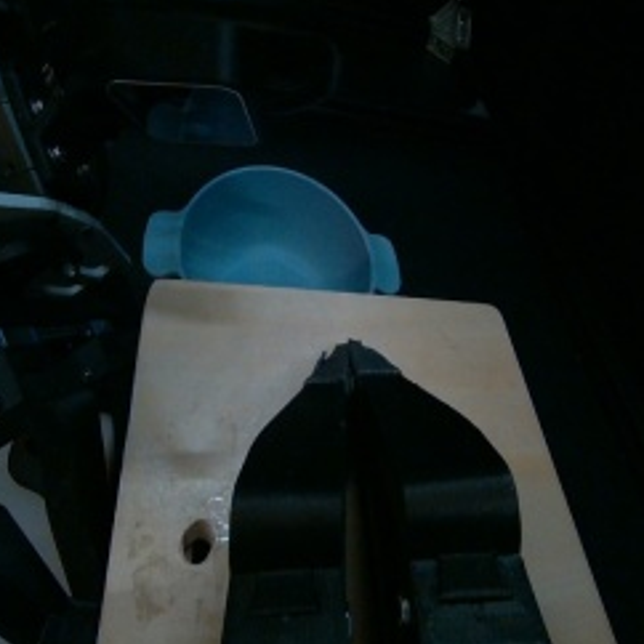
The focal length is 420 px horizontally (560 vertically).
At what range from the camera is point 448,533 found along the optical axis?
0.07m

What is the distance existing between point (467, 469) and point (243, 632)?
4.4 centimetres

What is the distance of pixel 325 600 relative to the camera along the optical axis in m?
0.07

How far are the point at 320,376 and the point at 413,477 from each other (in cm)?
4.3

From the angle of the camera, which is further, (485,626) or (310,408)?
(310,408)

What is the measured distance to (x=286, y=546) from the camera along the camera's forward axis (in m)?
0.07

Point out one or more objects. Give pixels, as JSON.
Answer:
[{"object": "wooden box", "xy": [227, 445]}]

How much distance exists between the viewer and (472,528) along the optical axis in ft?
0.23

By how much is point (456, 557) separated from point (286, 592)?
0.03 meters

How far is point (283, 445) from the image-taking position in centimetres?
8.6

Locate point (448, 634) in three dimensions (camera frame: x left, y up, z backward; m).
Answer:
(-0.020, -0.037, -0.065)

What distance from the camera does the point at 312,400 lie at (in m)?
0.10

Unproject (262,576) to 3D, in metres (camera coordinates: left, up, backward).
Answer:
(0.010, -0.033, -0.072)

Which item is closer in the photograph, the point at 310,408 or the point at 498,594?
the point at 498,594

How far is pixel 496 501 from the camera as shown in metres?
0.07

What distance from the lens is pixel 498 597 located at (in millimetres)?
68
